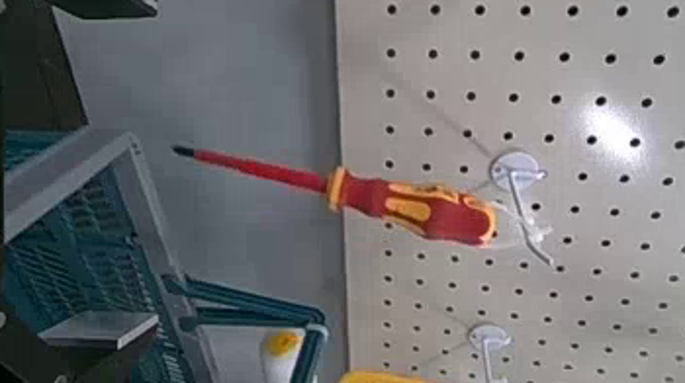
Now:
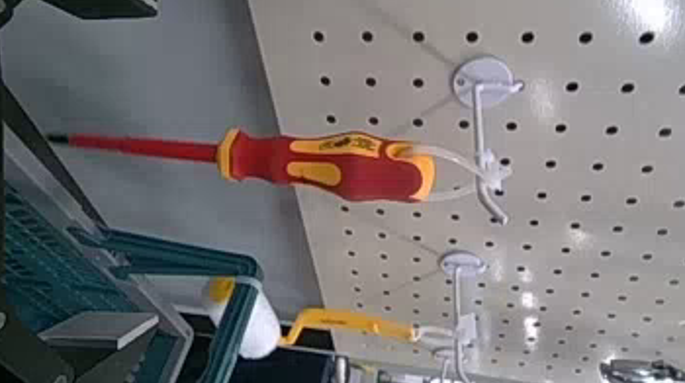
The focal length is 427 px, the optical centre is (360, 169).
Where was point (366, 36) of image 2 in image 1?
[428, 131]
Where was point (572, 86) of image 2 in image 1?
[582, 176]
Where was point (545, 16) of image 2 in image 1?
[561, 123]
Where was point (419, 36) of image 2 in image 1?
[468, 133]
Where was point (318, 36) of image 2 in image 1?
[389, 129]
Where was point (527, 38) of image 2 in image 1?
[549, 138]
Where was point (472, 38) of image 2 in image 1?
[508, 136]
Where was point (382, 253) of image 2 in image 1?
[416, 325]
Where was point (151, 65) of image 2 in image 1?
[237, 147]
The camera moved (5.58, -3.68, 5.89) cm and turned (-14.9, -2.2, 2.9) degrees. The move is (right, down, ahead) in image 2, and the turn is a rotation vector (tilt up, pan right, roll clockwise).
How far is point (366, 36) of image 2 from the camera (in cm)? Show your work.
In image 1: (428, 131)
Lens distortion: small
With the camera's turn undone = (428, 131) rotated by (14.9, 2.2, -2.9) degrees = (445, 9)
Disparity in x = 445 − 366 = 79 px
Pixels from centre = 445 − 360 = 85 px
Depth = (focal length × move right − pixels from centre × move ahead) ÷ disparity = (427 × 5.58 − 85 × 5.89) ÷ 79 = (2382.66 − 500.65) ÷ 79 = 1882.01 ÷ 79 = 23.8 cm
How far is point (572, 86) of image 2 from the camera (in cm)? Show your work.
In image 1: (582, 176)
Lens distortion: small
With the camera's turn undone = (582, 176) rotated by (14.9, 2.2, -2.9) degrees = (609, 49)
Disparity in x = 609 − 572 = 37 px
Pixels from centre = 609 − 360 = 249 px
Depth = (focal length × move right − pixels from centre × move ahead) ÷ disparity = (427 × 5.58 − 249 × 5.89) ÷ 37 = (2382.66 − 1466.61) ÷ 37 = 916.05 ÷ 37 = 24.8 cm
